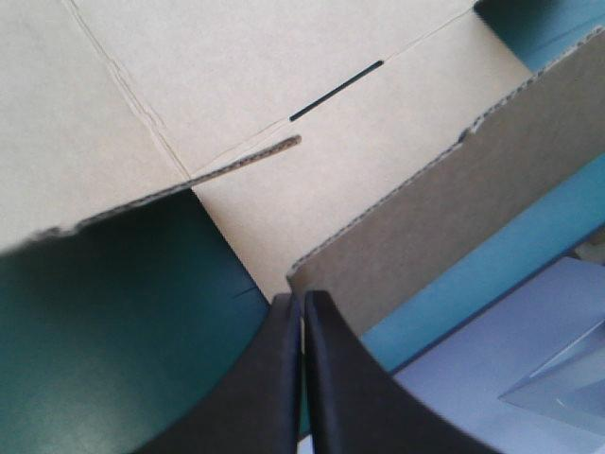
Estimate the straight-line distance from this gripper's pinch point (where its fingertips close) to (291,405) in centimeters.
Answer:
5.0

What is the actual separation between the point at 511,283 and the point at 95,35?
250 mm

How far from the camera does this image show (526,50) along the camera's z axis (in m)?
0.26

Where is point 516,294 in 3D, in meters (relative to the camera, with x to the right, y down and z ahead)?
(0.114, 0.048, 0.246)

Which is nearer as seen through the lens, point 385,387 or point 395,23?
point 385,387

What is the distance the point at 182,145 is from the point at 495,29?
0.595 ft

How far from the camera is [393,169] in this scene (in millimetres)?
243

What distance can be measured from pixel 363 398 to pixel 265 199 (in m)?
0.17

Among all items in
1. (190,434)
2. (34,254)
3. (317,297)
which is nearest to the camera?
(190,434)

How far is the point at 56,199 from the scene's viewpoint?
231 millimetres

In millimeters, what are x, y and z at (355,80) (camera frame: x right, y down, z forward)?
(31, -66, 251)

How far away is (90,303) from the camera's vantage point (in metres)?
0.22

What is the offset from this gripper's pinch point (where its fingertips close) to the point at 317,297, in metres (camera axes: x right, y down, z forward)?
(0.003, -0.009, -0.008)

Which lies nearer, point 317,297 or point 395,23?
point 317,297

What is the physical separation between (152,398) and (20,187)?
0.12 meters

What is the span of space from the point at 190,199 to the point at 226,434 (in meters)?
0.18

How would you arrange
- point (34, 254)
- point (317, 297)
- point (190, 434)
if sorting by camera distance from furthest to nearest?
point (34, 254)
point (317, 297)
point (190, 434)

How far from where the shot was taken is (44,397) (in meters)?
0.21

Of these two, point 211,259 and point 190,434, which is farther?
point 211,259

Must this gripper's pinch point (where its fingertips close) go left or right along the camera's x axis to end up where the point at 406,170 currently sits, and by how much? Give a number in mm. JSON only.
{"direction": "right", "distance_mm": 54}

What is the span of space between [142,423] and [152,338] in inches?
1.46

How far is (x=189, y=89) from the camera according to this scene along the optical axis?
245 millimetres

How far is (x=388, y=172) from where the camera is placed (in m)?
0.24

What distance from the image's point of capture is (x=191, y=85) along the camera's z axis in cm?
24.6

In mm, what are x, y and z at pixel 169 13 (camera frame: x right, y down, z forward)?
(-69, -102, 253)

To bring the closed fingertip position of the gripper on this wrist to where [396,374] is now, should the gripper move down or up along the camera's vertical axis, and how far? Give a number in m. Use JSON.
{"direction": "down", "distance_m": 0.051}

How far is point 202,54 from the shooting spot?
0.25 m
